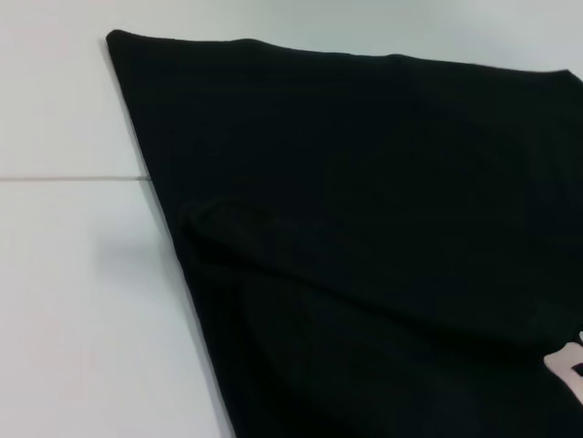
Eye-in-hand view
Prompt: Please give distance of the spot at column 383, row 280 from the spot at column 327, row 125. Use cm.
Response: 16.2

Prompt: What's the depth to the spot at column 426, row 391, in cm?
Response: 26.5

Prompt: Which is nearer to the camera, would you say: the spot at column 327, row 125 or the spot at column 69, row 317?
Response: spot at column 69, row 317

